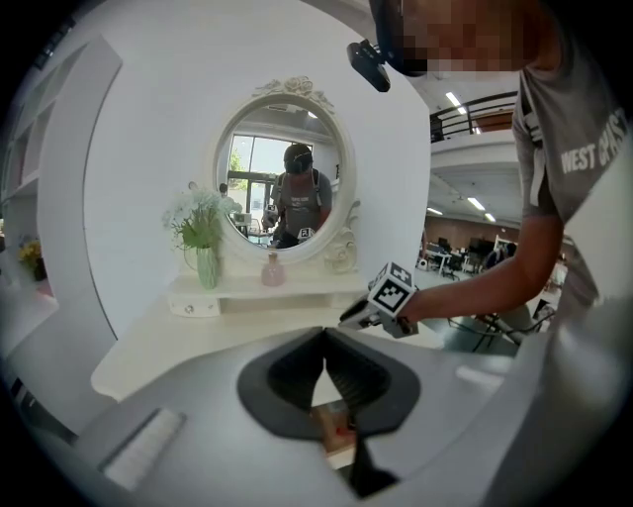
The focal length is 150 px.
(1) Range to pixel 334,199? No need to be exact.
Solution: ~584mm
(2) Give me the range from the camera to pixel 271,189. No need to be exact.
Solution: ~502mm
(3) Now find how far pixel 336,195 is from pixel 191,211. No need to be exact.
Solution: ~496mm
